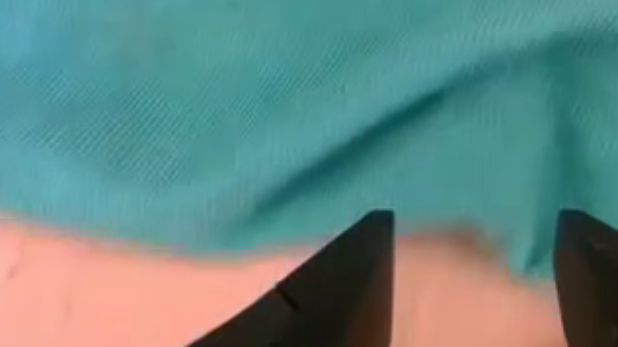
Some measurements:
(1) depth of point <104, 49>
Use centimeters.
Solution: It's about 20.3 cm away.
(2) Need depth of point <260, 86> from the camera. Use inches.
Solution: Roughly 7.5 in.
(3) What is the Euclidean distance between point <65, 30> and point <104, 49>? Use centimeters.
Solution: About 1.5 cm, straight-line.
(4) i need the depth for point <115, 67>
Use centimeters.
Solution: Estimated at 20.1 cm.
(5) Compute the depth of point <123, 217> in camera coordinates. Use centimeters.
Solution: Estimated at 19.0 cm.
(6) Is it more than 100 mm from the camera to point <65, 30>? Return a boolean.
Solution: True
